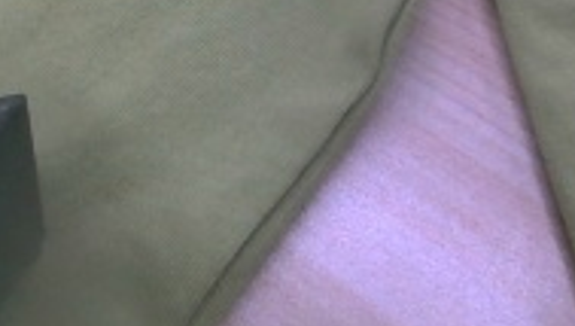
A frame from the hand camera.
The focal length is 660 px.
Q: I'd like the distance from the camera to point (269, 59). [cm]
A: Roughly 11.1cm.
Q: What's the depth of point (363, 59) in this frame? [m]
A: Roughly 0.111m.
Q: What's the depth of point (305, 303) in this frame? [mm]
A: Roughly 99mm.
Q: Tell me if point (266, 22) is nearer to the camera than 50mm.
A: No.
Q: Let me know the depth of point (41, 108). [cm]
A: Roughly 10.8cm.
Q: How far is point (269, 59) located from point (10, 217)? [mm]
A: Roughly 50mm.
